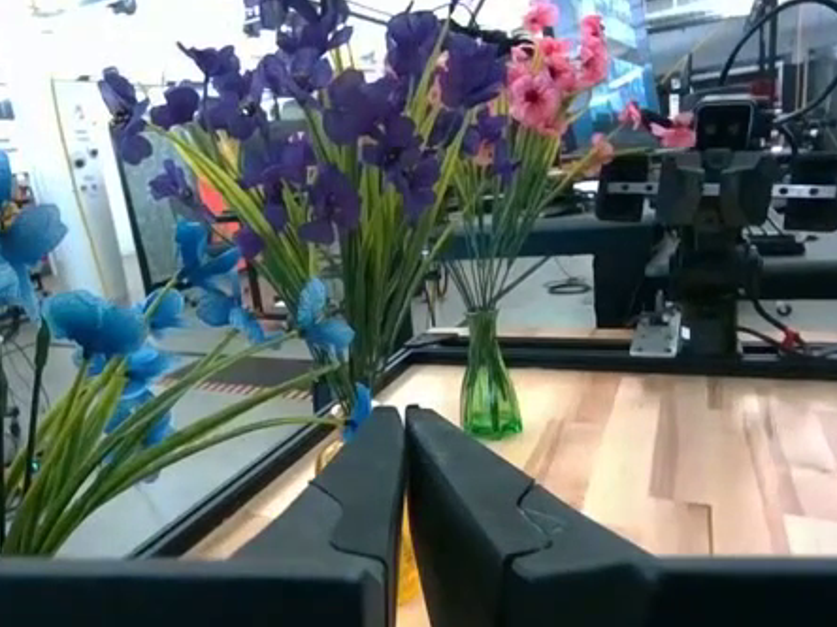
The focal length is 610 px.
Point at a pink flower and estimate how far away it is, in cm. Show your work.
Pixel: (534, 91)
Edges: (534, 76), (534, 128)
Span in the image = 128 - 76 = 52 px
Physical span ≈ 3.9 cm
Depth = focal length × physical span / span in the image = 610 × 3.9 / 52 = 45.8 cm
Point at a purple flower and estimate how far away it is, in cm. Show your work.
Pixel: (332, 191)
Edges: (323, 244), (342, 175)
Span in the image = √((342 - 323)² + (244 - 175)²) = 72 px
Physical span ≈ 2.9 cm
Depth = focal length × physical span / span in the image = 610 × 2.9 / 72 = 24.6 cm
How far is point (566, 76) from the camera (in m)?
0.466
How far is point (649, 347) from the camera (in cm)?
71.9
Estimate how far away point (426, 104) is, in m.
0.269
